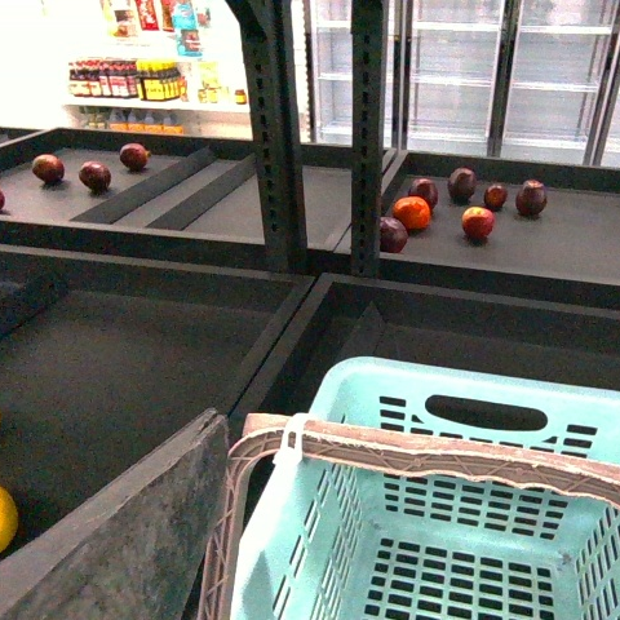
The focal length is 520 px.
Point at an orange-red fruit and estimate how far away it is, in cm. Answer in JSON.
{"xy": [479, 220], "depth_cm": 118.9}
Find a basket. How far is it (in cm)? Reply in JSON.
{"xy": [344, 543], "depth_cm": 48.2}
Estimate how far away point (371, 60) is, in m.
0.674
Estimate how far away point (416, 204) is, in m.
1.235
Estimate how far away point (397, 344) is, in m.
0.837
